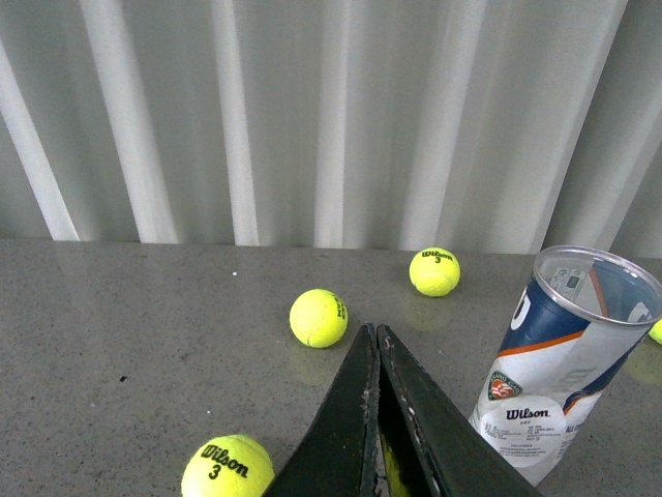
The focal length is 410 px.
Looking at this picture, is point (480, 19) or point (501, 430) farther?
point (480, 19)

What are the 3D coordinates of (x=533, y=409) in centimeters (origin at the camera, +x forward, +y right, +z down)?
(28.9, 14.3, 11.0)

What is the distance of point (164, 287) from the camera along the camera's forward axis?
1.889 ft

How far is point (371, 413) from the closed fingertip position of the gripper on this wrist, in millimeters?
32

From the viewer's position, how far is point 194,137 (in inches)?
24.25

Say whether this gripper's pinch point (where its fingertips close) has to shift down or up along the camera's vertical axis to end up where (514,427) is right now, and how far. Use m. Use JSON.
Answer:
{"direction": "down", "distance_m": 0.106}

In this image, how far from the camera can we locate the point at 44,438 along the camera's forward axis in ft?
1.217

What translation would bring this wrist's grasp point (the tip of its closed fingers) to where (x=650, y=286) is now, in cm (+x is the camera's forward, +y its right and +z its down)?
(15.0, 18.8, -0.2)

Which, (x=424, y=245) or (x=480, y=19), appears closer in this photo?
(x=480, y=19)

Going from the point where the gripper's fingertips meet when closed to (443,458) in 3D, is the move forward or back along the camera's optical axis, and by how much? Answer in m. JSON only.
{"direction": "back", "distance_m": 0.041}

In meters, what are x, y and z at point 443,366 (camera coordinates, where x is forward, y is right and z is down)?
(0.476, 0.130, 0.129)

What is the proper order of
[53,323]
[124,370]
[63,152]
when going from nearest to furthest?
[124,370], [53,323], [63,152]

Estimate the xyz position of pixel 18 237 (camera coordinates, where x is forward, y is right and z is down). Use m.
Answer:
(0.692, -0.529, -0.028)

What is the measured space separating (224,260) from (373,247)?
25.1cm

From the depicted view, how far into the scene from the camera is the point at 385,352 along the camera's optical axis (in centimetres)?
8.6

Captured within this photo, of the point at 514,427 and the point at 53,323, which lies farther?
the point at 53,323

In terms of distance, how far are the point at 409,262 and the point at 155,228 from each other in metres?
0.413

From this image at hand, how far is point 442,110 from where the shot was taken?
57.9 cm

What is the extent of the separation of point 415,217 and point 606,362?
0.445m

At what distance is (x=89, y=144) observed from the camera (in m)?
0.619

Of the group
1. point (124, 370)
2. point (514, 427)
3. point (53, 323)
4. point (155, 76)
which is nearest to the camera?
point (514, 427)

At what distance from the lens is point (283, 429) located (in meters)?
0.392

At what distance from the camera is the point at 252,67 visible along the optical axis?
53.4 cm

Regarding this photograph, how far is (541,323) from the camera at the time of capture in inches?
9.81

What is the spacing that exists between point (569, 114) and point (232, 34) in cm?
46.1

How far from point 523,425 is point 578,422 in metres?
0.042

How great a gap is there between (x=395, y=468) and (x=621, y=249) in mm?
821
